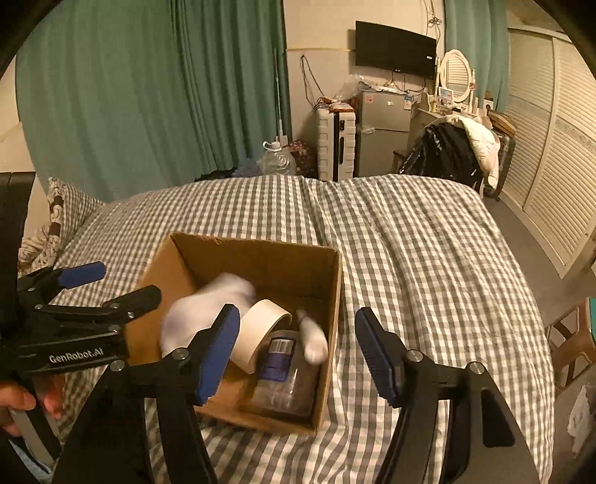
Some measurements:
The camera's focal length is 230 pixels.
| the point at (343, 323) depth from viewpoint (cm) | 28.5 |
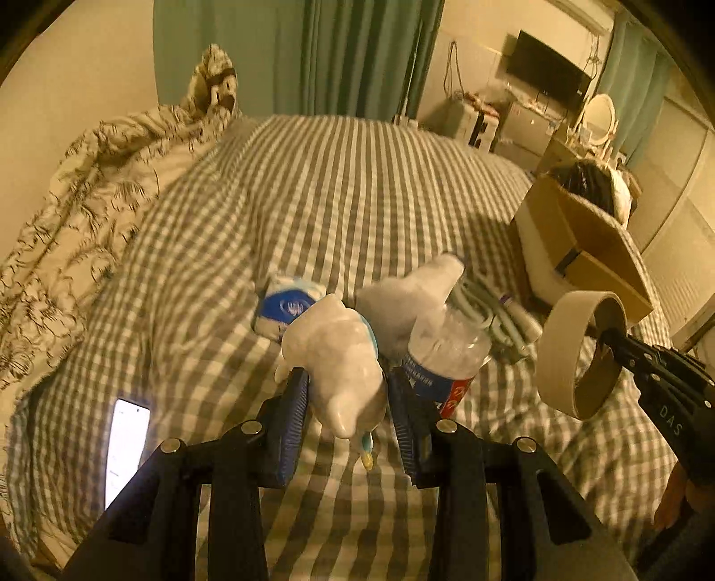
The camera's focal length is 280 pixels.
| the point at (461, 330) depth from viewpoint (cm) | 17.9 |
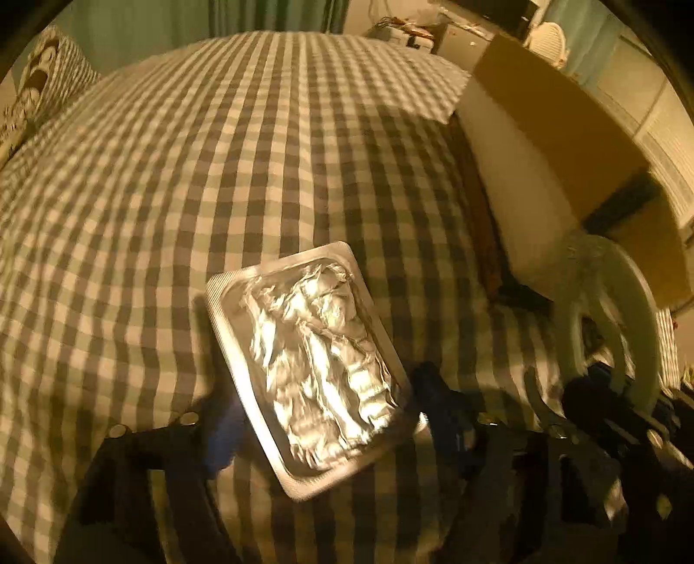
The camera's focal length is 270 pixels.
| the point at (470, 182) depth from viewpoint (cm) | 14.9 |
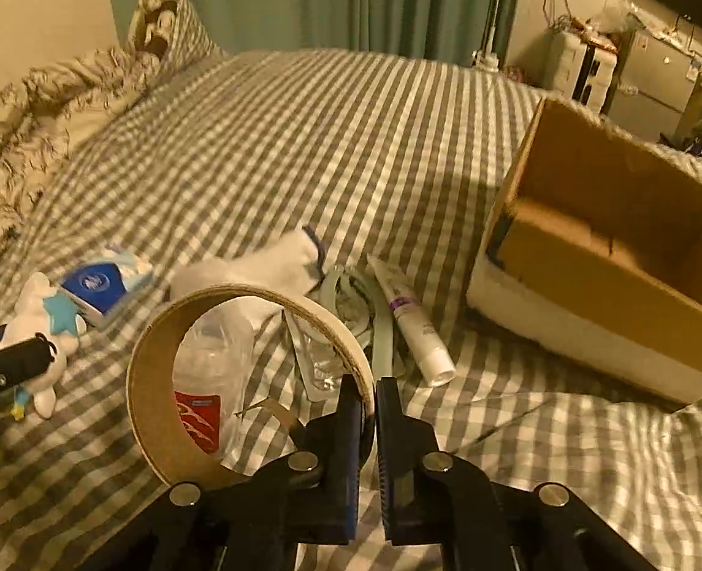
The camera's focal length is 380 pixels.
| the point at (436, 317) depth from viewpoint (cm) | 27.2 |
